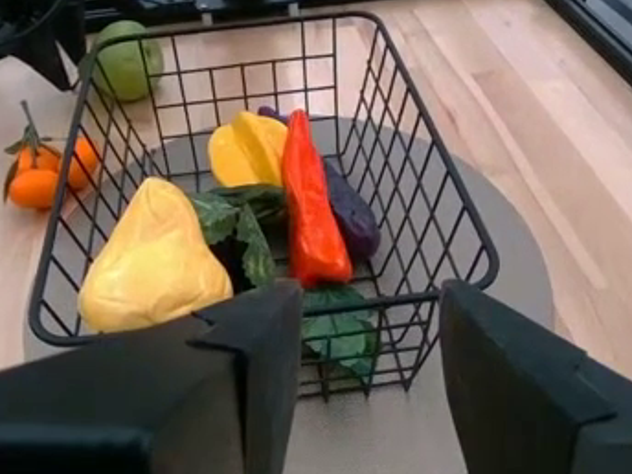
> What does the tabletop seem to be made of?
It looks like light-colored wood.
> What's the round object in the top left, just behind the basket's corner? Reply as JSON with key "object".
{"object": "green apple-like fruit"}
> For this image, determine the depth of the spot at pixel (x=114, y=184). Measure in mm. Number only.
451
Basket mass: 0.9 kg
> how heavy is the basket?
0.9 kg
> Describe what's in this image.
A black wire basket holding what look like fake fruits and vegetables sits on a round gray mat on a table, with a green fruit and small orange fruits off to the left and dark gripper fingers in the foreground.
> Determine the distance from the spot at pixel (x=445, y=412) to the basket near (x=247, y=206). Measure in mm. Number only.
165
